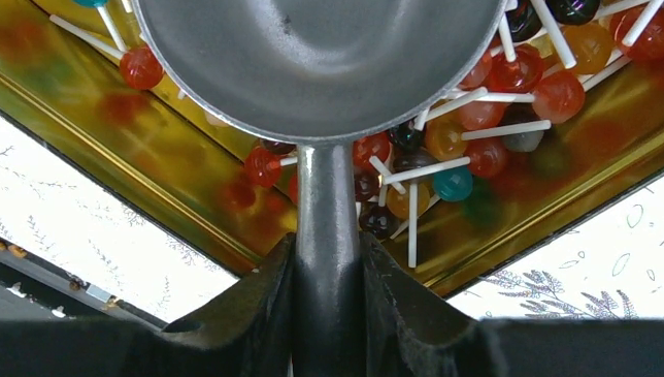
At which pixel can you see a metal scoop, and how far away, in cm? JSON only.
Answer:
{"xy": [323, 18], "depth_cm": 13.4}

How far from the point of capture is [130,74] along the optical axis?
0.147 metres

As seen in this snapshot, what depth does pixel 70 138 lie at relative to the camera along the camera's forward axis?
128 millimetres

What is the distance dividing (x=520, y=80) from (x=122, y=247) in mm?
194

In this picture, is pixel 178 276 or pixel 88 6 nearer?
pixel 88 6

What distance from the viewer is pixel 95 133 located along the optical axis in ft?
0.448

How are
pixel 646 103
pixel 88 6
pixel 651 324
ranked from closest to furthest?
pixel 651 324 < pixel 646 103 < pixel 88 6

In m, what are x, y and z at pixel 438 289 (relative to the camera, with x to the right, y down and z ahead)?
(0.032, 0.031, 0.135)

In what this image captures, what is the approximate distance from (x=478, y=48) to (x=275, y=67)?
0.059 m

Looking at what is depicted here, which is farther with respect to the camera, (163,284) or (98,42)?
(163,284)

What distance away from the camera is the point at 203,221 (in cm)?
14.3

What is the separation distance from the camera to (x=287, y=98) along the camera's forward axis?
0.404 feet

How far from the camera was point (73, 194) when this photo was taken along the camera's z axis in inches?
8.13

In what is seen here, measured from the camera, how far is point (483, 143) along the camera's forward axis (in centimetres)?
14.4

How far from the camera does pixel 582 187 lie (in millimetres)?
117

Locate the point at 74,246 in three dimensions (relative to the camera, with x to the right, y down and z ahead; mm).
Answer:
(-132, 30, 227)

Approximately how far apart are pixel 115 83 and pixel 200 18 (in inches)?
2.37

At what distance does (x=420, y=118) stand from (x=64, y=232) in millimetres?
187

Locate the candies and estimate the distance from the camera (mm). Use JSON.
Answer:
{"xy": [487, 110], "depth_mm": 135}
